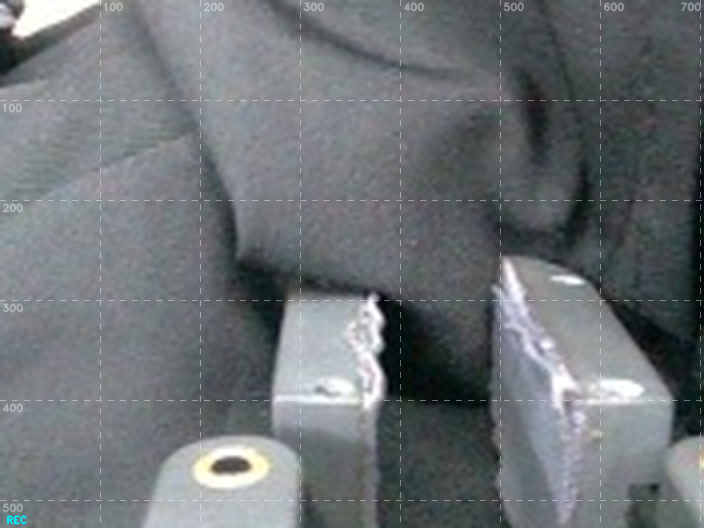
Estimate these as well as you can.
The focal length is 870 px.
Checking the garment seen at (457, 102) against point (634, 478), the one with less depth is point (634, 478).
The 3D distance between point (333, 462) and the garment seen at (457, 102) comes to 4.5 cm.
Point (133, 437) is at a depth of 11.4 cm.
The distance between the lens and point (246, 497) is 6.8 cm.
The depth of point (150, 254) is 12.7 cm.
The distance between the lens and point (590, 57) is 9.3 cm.
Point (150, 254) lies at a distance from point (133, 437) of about 2.8 cm.
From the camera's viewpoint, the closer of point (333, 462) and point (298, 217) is point (333, 462).
